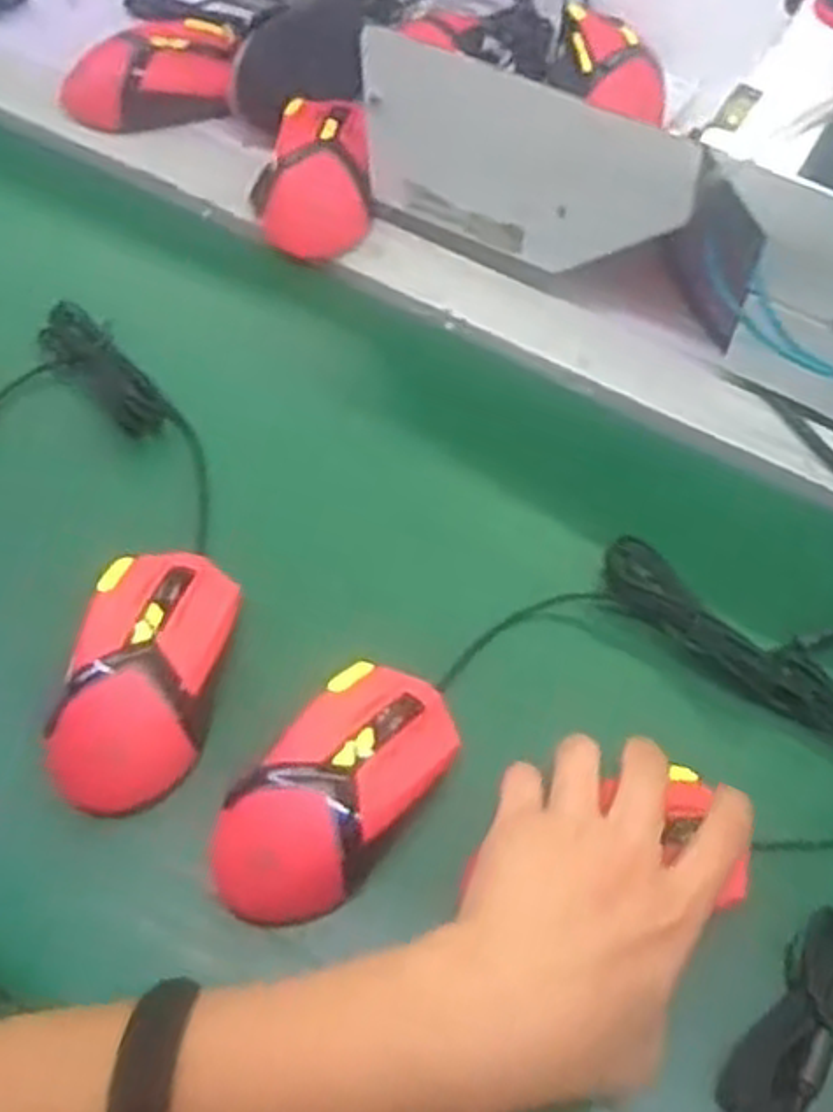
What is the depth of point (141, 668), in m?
0.501
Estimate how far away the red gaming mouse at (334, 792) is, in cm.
49.8
